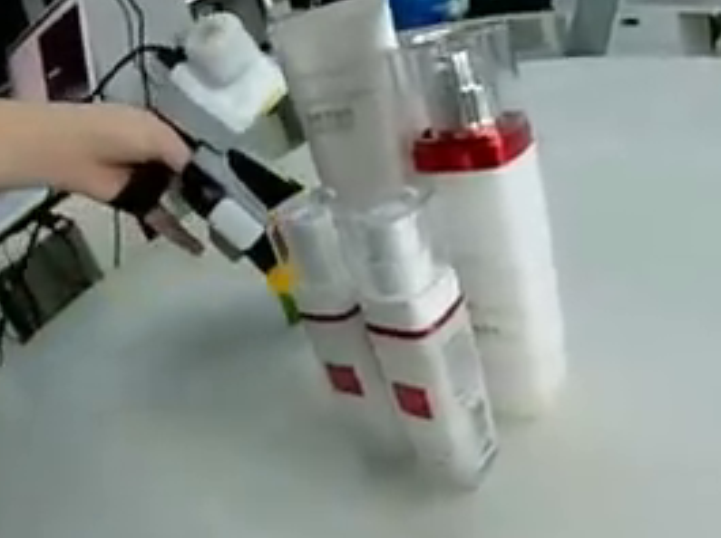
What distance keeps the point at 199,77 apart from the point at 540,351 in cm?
25.8

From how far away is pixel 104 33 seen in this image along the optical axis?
12.783 ft

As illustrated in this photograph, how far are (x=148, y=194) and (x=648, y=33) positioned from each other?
7.186ft

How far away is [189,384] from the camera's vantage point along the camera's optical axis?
0.367 m

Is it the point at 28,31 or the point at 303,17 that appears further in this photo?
the point at 28,31

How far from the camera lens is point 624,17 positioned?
194.9 centimetres

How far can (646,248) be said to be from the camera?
341 mm

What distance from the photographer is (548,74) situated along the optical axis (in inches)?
36.67

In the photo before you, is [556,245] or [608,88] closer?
[556,245]

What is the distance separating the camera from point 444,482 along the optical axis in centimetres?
21.9

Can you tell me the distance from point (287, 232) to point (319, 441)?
0.395 feet

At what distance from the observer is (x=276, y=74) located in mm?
355

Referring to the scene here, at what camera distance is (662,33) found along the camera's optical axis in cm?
193.3

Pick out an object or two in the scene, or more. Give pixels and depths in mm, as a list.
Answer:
- red-collared pump bottle (491, 224): 200 mm
- tall tube (341, 88): 221 mm

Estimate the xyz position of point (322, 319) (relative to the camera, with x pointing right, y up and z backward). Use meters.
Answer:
(-0.014, -0.018, -0.212)

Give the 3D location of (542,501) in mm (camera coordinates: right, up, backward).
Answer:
(70, -88, -200)

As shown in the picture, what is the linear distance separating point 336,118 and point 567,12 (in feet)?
8.225

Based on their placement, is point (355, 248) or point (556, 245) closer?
point (355, 248)
